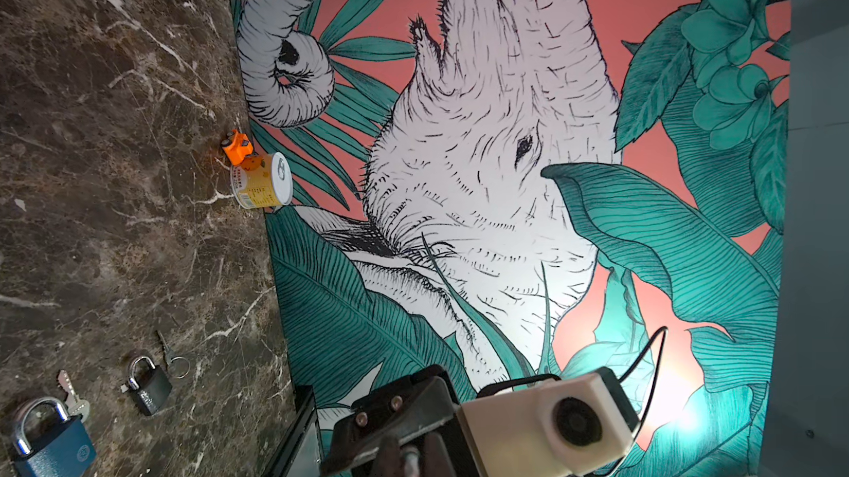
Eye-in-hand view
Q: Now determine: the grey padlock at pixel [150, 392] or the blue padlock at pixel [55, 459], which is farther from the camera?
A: The grey padlock sits farther back.
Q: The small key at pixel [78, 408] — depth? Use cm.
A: Depth: 26 centimeters.
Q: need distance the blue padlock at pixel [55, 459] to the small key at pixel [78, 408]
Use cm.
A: 4 centimeters
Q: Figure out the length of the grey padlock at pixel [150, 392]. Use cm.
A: Roughly 5 centimeters at its longest.
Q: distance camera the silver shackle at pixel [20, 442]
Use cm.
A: The silver shackle at pixel [20, 442] sits about 22 centimeters away.
